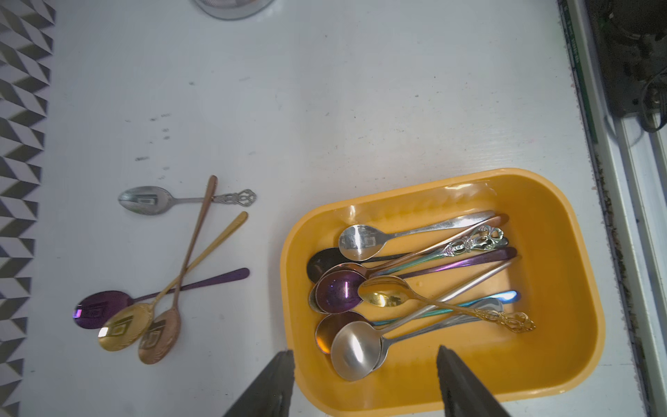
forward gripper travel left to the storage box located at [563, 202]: 4 inches
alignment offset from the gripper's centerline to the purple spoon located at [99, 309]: 12 inches to the left, 5 inches down
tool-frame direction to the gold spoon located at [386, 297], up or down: down
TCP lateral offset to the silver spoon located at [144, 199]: 10 inches to the left
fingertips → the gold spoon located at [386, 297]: 6 inches
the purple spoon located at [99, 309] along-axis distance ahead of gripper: 6 inches
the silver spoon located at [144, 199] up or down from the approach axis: down
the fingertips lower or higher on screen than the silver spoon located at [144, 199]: lower
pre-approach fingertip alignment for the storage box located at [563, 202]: 7 inches to the right, then 1 inch up
